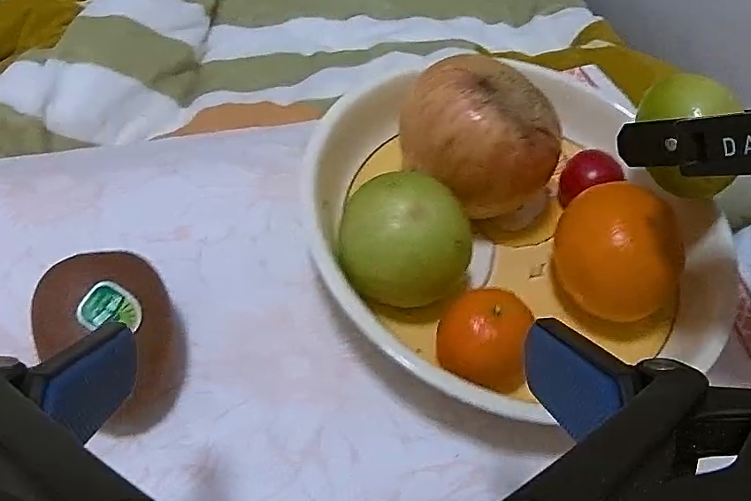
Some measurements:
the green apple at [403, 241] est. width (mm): 50
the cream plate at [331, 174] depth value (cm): 28
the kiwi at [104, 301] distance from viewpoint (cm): 21
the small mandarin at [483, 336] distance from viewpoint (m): 0.22
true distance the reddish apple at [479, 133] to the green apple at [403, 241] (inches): 2
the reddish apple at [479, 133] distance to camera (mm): 254
